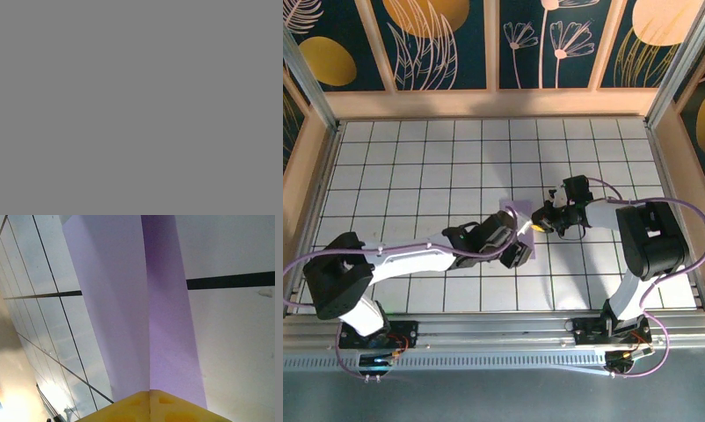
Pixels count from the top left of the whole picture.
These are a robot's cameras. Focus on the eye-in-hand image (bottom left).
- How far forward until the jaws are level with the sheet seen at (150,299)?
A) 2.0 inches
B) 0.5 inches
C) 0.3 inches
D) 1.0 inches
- D
